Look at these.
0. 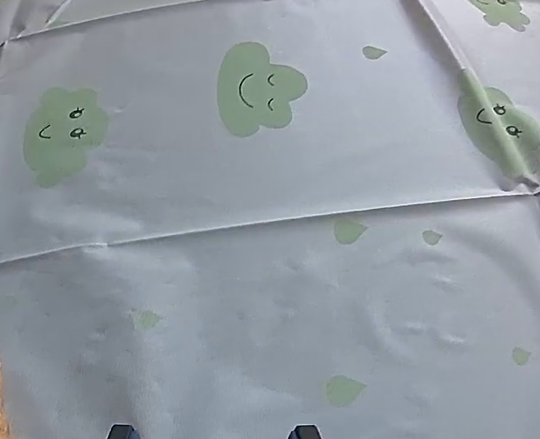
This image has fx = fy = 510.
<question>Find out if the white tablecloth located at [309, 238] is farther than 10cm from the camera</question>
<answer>Yep</answer>
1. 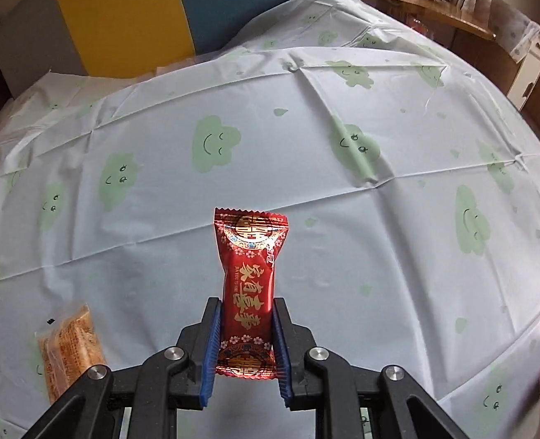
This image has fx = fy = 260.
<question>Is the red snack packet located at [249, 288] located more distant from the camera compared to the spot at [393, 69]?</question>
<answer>Nope</answer>
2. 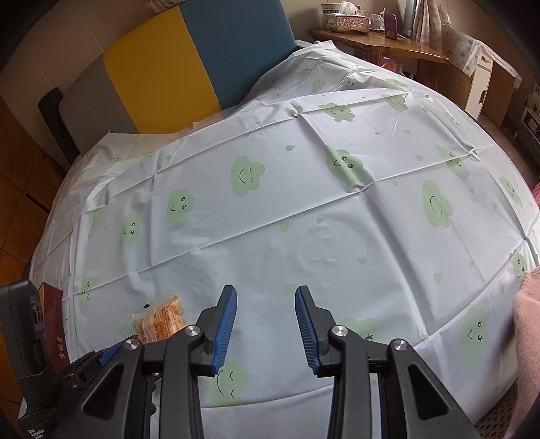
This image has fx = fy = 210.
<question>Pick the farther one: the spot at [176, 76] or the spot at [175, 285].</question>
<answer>The spot at [176, 76]</answer>
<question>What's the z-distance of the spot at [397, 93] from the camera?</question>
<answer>About 27cm</answer>
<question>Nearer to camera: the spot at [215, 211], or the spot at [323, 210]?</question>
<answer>The spot at [323, 210]</answer>
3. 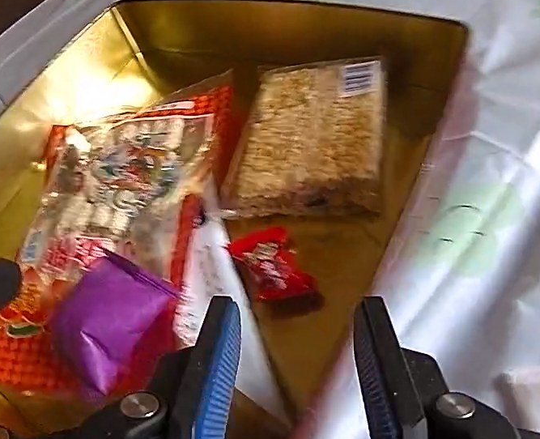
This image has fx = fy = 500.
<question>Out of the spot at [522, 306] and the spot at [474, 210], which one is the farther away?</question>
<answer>The spot at [474, 210]</answer>
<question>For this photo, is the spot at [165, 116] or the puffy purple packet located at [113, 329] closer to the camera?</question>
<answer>The puffy purple packet located at [113, 329]</answer>
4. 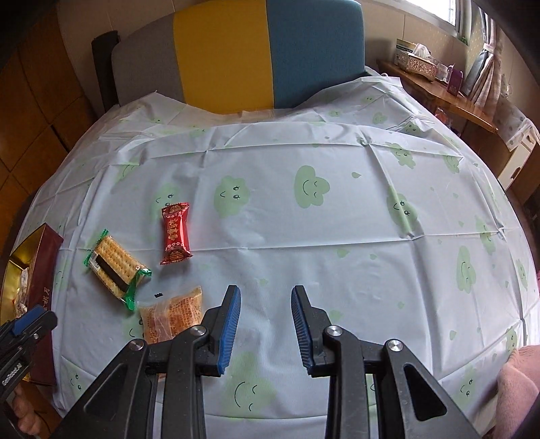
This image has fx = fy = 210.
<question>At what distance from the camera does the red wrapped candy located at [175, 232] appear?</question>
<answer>About 21cm</answer>
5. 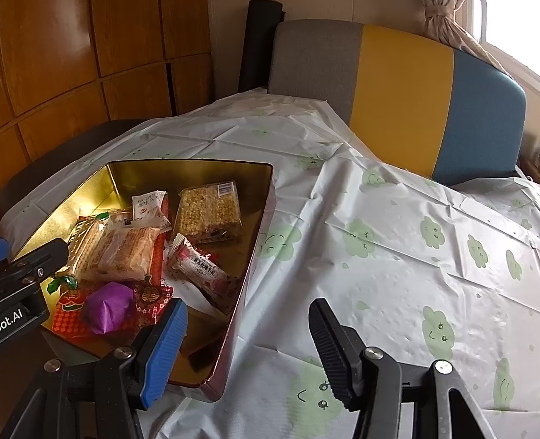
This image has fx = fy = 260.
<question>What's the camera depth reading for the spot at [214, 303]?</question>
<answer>About 21cm</answer>
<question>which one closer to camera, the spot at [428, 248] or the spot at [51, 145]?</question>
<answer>The spot at [428, 248]</answer>
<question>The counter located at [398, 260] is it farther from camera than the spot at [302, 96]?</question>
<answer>Nope</answer>
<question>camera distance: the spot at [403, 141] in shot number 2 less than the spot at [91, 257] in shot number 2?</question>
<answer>Yep</answer>
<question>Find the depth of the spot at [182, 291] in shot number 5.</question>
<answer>About 20cm</answer>
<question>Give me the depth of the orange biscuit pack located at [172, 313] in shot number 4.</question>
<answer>About 16cm</answer>
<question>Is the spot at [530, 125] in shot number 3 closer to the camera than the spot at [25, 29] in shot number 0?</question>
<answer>Yep</answer>
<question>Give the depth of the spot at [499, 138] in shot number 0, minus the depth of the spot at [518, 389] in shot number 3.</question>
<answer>7cm</answer>
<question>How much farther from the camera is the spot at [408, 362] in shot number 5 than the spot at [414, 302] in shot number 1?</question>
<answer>3cm</answer>
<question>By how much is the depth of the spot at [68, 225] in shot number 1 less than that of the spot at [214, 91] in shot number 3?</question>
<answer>13cm</answer>
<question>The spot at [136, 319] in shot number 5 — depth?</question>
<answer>About 17cm</answer>
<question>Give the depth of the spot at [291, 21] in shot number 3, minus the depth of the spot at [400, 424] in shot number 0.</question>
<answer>13cm</answer>
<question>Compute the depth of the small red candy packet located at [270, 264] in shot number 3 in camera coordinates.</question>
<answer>About 22cm</answer>
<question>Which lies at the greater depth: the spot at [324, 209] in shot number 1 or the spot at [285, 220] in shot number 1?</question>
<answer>The spot at [324, 209] in shot number 1</answer>
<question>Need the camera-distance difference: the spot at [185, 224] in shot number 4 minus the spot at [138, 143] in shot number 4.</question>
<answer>About -13cm</answer>
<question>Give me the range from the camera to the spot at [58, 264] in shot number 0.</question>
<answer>About 20cm</answer>
